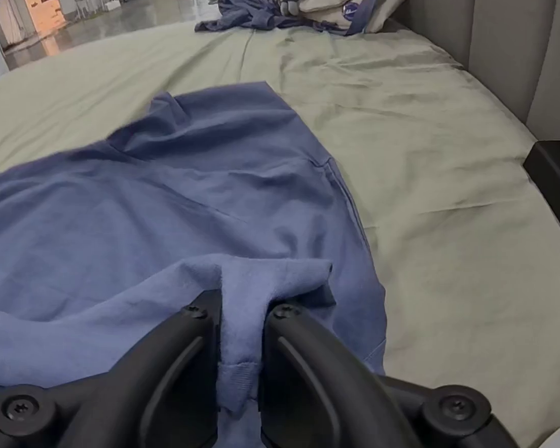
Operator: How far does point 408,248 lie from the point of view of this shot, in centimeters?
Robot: 20.0 centimeters
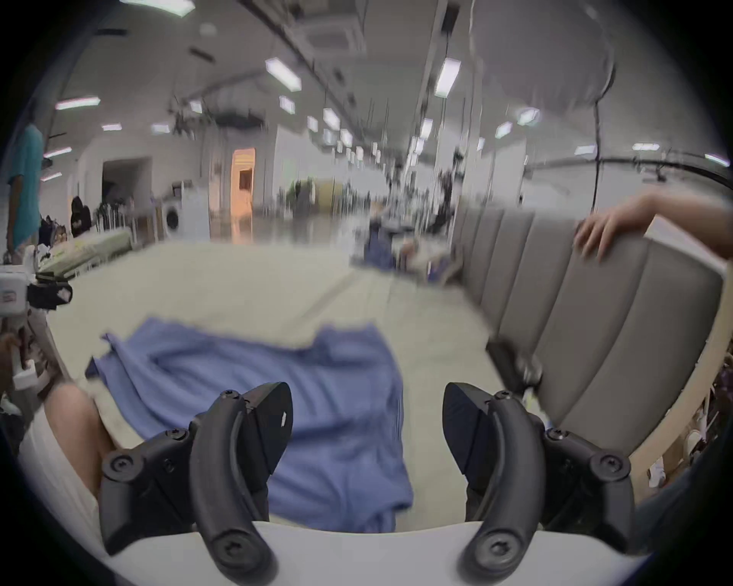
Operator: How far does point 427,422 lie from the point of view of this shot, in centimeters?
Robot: 30.3 centimeters
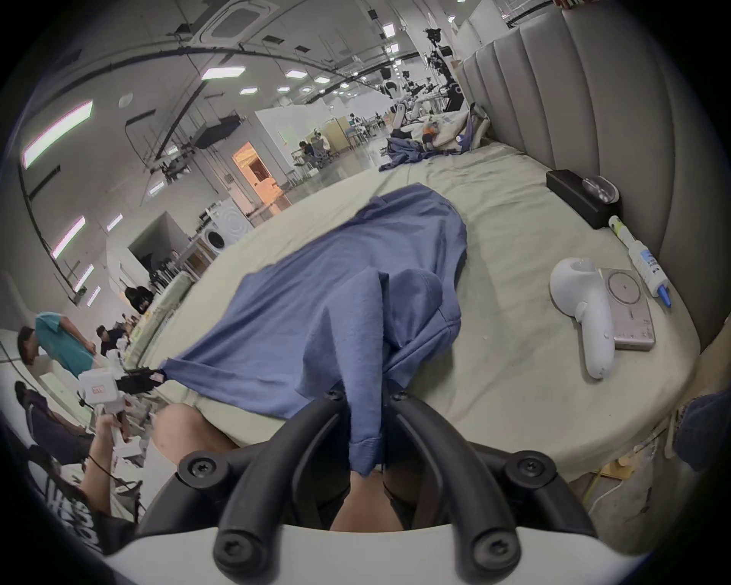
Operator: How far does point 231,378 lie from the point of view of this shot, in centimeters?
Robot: 31.2 centimeters
